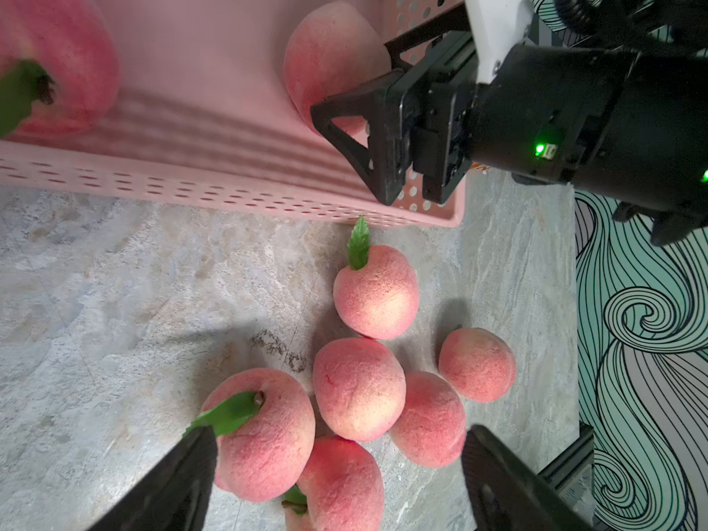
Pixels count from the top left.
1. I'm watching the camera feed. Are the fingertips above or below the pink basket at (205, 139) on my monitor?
below
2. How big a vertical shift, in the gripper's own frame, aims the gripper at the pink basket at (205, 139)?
up 0.070 meters
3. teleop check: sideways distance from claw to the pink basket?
left 0.095 meters
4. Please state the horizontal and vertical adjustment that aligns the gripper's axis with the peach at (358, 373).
right 0.016 meters; down 0.076 meters
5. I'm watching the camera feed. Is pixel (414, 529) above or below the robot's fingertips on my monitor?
below
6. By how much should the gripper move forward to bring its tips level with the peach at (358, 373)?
around 0.102 meters
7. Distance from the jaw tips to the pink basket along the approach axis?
around 0.170 meters
